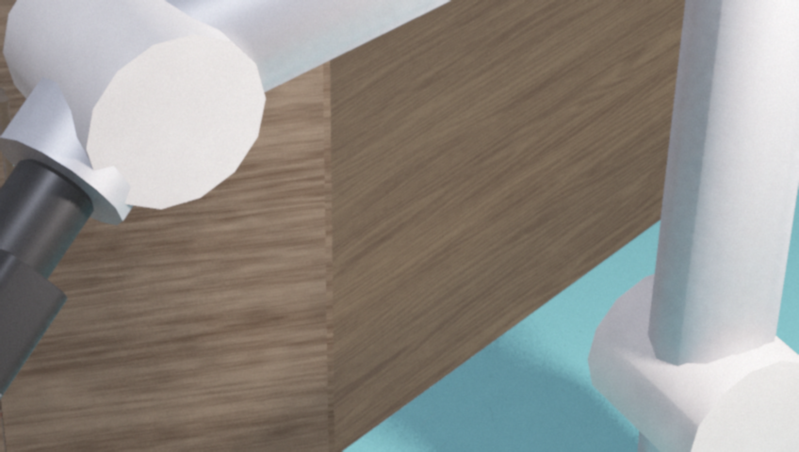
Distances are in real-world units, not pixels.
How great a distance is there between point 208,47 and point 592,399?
592 mm

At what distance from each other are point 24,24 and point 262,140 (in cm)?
105.6

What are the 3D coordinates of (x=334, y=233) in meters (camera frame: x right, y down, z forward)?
(-0.081, 0.009, 3.119)

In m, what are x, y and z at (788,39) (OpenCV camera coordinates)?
(0.213, -0.102, 1.374)

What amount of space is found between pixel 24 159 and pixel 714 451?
46.0 centimetres

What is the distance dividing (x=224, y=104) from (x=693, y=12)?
27.5 cm

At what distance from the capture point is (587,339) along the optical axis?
1.834 metres

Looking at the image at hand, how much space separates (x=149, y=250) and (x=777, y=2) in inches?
45.49

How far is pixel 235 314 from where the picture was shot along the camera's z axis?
2.482 m

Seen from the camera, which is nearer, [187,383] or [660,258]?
[660,258]

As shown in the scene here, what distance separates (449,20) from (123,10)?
2.288m

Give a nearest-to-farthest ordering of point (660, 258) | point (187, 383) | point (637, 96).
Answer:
point (660, 258) → point (187, 383) → point (637, 96)

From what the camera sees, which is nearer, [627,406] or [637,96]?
[627,406]

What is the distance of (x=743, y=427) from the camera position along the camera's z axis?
1501mm

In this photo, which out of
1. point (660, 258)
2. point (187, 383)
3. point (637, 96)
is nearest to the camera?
point (660, 258)

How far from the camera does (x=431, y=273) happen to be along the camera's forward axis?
3.050 metres

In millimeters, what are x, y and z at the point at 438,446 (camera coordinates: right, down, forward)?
(27, 152, 1732)

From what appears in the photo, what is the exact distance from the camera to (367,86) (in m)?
3.407

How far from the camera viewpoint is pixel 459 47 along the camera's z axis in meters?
3.493

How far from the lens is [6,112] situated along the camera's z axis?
7.389ft

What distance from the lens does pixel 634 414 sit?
1.538m

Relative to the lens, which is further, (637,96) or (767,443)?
(637,96)

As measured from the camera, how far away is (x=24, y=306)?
1.247m
